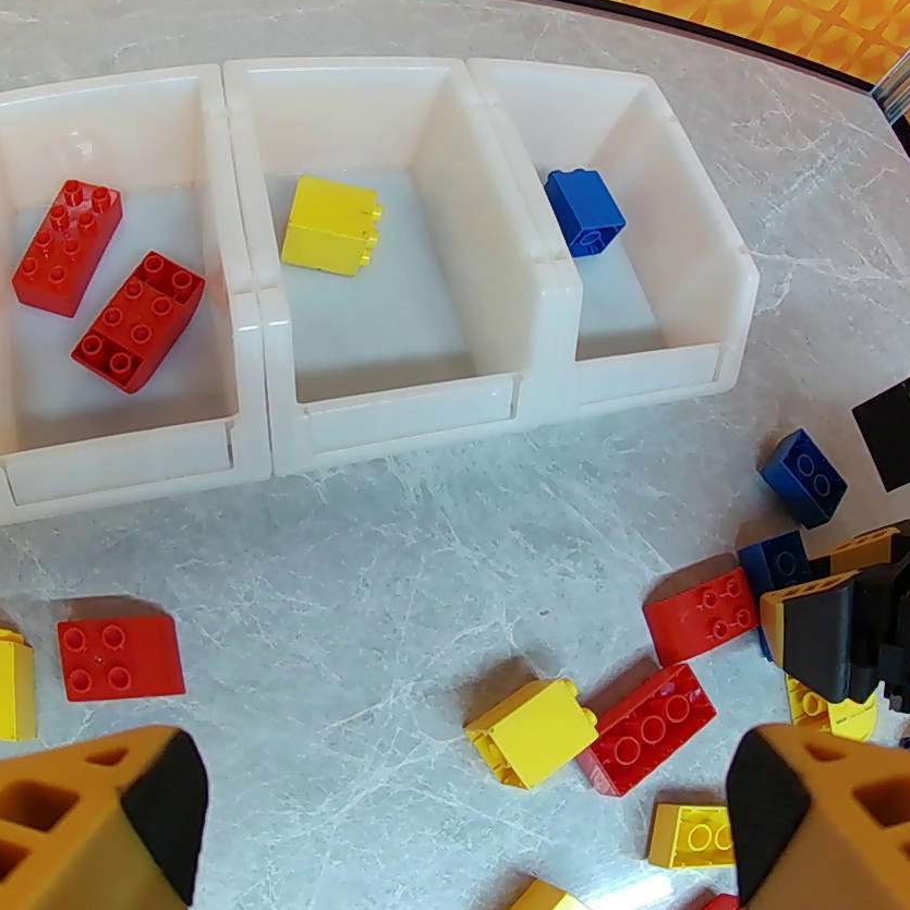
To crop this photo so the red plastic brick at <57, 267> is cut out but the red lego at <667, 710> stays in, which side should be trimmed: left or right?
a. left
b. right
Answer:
a.
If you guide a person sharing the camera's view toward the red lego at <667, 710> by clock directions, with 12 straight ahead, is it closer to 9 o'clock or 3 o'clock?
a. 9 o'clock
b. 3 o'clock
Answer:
b.
